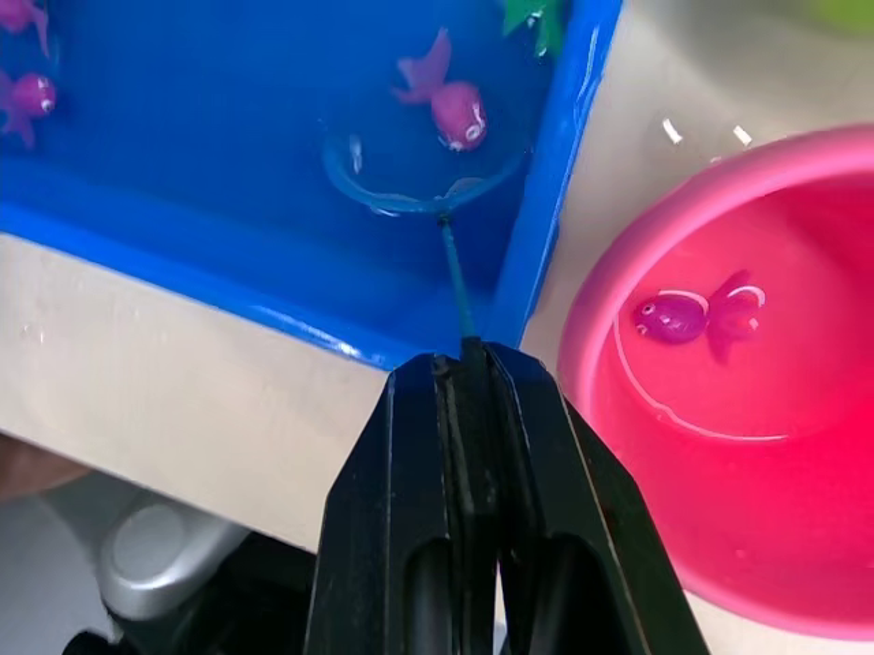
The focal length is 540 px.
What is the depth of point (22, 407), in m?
0.34
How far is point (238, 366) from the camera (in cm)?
27.5
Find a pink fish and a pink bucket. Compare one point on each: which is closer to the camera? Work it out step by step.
Pink fish: pixel (458, 115), depth ≈ 18.4 cm
Pink bucket: pixel (820, 575), depth ≈ 13.7 cm
Compare the depths: 13.7 < 18.4
Answer: pink bucket
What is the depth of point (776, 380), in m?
0.19
